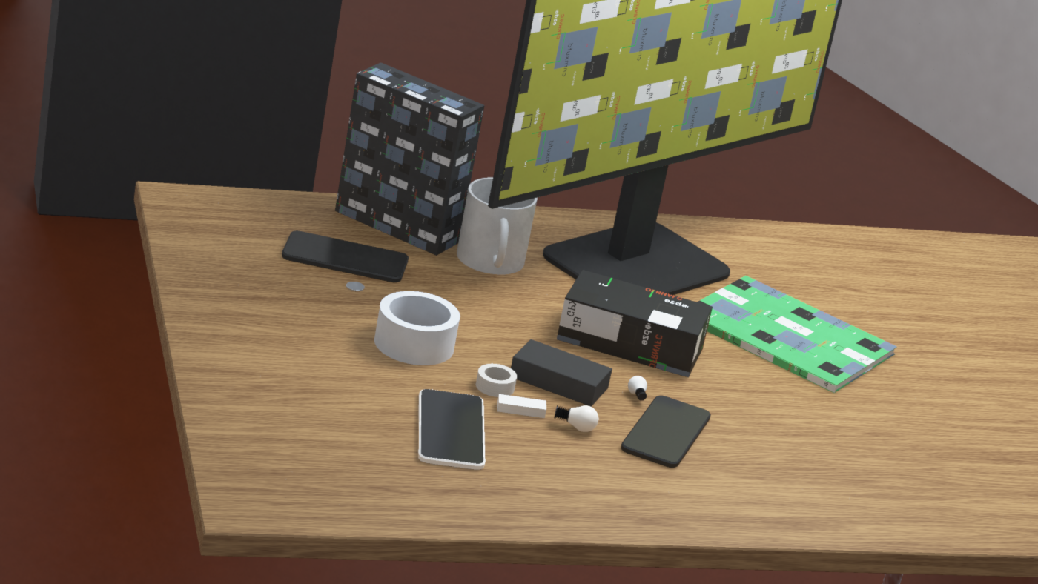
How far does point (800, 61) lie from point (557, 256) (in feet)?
1.41

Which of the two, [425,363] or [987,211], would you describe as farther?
[987,211]

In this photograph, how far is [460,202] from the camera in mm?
3556

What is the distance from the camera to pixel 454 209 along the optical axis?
3546mm

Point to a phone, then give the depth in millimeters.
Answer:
(666, 431), 3234 millimeters

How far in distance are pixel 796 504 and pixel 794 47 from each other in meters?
0.76

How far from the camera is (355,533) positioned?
2937 mm

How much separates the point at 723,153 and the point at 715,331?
8.606 feet

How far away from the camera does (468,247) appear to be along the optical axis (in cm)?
353.6

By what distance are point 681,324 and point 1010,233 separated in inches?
108.43

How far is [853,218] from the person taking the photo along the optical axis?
589.6cm

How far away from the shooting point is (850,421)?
11.002ft

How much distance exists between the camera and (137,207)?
3.57 m

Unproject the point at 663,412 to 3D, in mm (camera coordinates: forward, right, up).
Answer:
(3274, 174, -145)

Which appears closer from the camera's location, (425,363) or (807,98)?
(425,363)

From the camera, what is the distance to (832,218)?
5876 millimetres

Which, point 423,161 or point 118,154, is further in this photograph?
point 118,154

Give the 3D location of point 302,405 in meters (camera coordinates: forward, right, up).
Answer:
(3.157, -0.252, -0.132)
